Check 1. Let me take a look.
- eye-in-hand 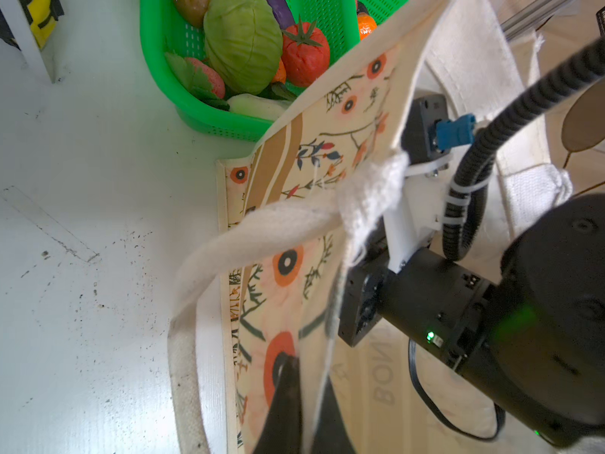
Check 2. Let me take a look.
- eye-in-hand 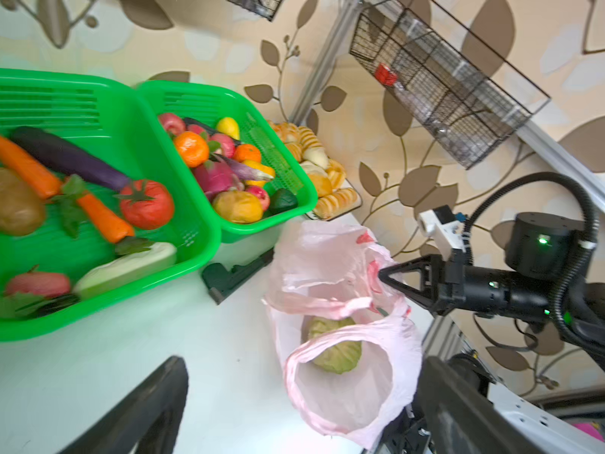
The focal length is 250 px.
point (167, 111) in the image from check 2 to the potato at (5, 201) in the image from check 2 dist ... 33.0 centimetres
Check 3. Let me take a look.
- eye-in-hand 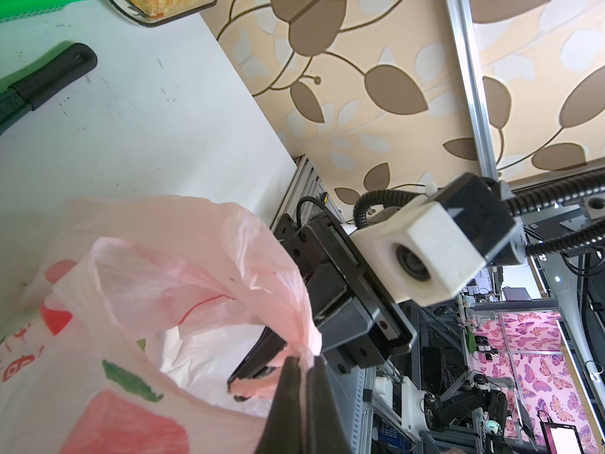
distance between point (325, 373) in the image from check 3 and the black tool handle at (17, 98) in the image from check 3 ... 37.2 centimetres
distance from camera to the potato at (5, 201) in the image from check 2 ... 31.7 centimetres
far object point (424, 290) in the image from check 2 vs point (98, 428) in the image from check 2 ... Point (424, 290) in the image from check 2
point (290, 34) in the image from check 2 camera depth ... 64.4 centimetres
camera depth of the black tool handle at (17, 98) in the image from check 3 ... 25.2 centimetres
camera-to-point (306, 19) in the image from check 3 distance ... 51.5 centimetres
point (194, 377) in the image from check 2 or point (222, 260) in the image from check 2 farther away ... Point (222, 260) in the image from check 2
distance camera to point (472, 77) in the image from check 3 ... 47.6 centimetres
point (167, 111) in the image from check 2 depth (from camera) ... 56.4 centimetres
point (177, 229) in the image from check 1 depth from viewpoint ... 29.1 centimetres
